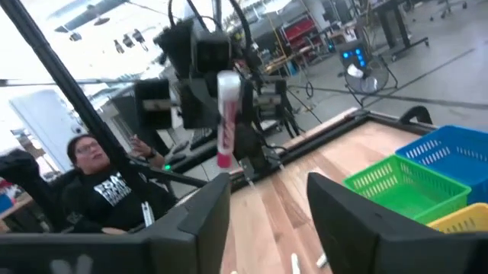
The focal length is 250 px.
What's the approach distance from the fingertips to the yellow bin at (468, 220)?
14.4 cm
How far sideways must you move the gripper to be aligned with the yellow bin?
25.5 cm right
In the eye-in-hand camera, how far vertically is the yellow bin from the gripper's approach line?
13.8 cm down
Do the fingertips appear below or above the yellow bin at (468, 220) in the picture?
above
